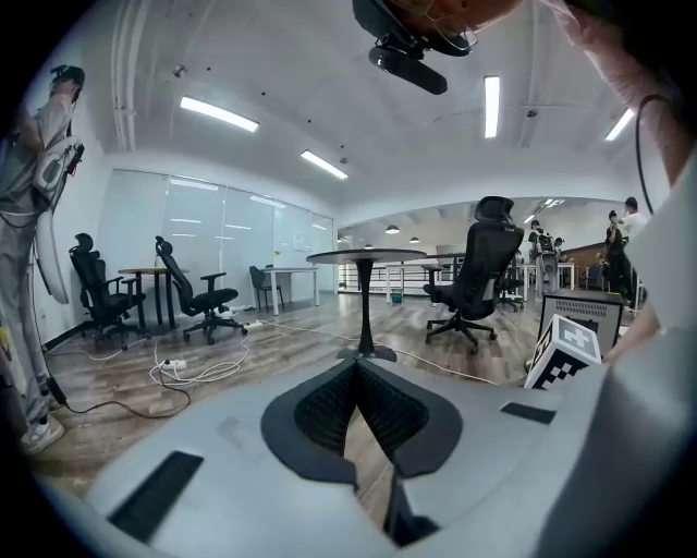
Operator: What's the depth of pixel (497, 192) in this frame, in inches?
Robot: The camera is 101.1 inches from pixel (497, 192).
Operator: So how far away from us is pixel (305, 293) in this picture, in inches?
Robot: I'd say 154.7 inches.
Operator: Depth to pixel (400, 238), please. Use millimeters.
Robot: About 6264 millimeters from the camera.
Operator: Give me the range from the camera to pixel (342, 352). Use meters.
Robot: 1.178 meters.
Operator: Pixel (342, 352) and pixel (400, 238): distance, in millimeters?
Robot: Roughly 5849 millimeters.
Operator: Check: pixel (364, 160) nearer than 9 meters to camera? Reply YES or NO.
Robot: YES
